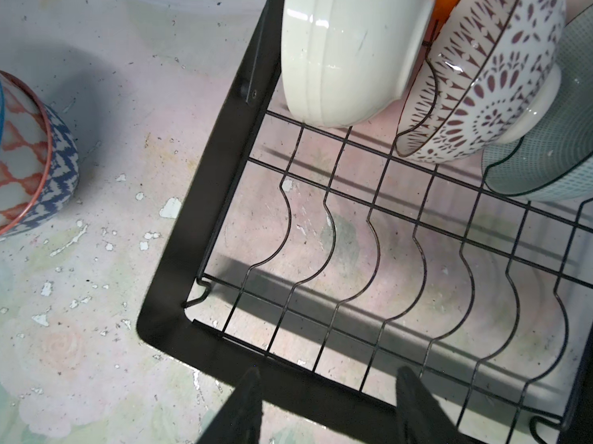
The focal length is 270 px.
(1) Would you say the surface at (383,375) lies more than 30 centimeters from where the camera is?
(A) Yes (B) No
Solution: (B) No
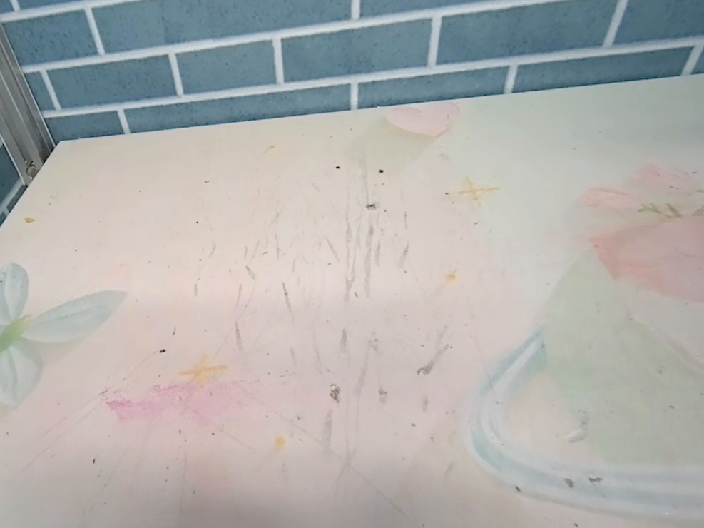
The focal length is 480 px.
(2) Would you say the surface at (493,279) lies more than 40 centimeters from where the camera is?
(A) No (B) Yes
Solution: (A) No
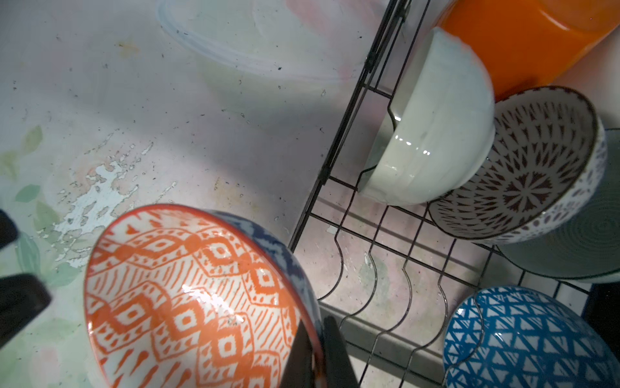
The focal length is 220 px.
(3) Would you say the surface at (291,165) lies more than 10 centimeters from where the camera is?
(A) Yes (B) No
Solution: (A) Yes
